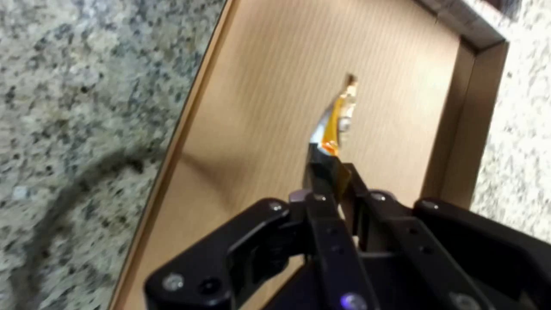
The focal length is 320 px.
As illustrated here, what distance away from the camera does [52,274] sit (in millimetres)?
233

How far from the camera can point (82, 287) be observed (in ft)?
0.791

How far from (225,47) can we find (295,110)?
88 millimetres

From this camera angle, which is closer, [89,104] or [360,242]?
[360,242]

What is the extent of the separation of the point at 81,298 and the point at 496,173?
20.18 inches

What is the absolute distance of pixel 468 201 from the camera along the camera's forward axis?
0.365 m

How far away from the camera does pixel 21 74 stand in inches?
8.74

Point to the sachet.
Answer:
(332, 125)

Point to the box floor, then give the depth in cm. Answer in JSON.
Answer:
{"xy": [258, 116], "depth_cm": 29.5}

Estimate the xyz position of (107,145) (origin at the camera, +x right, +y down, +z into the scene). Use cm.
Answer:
(-13.2, -0.8, 24.6)

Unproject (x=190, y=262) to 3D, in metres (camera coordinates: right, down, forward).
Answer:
(-0.025, 0.031, 0.090)

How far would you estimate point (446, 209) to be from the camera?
11.8cm

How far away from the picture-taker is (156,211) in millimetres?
261

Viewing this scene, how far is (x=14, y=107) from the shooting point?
8.68 inches

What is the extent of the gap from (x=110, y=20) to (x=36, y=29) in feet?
0.160

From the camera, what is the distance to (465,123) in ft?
1.304

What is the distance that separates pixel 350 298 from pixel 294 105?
0.829ft

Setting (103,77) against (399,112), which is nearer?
(103,77)

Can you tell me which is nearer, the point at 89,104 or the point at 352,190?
the point at 352,190
